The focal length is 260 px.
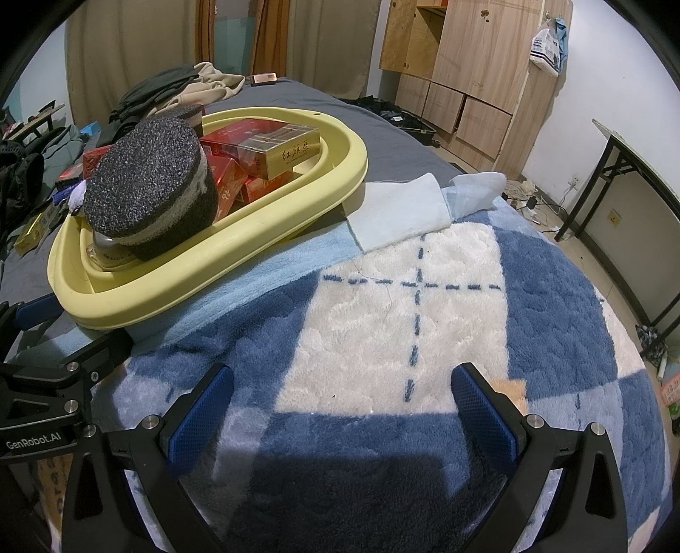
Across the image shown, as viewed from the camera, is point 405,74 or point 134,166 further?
point 405,74

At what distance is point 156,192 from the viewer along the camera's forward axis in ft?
0.31

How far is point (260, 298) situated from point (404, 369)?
3.07 inches

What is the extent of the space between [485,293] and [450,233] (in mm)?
51

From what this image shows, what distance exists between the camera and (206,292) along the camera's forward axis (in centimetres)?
12.3

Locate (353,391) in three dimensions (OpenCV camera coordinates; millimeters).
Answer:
(6, 41, 108)

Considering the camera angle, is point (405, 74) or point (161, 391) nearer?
point (161, 391)

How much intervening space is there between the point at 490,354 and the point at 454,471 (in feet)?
0.20

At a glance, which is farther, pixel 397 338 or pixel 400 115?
pixel 400 115

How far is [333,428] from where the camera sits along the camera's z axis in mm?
99

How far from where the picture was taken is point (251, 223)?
0.398ft

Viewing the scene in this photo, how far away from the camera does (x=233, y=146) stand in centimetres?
14.6

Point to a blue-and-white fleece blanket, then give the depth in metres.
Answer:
[425, 340], 0.122 metres

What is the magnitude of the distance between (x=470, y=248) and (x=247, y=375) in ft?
0.50

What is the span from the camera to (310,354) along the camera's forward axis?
0.12 metres

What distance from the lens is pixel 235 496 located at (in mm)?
78

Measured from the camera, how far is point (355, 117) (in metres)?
0.32

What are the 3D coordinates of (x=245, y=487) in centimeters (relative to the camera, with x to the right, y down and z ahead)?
(-3.8, 7.8, 8.1)
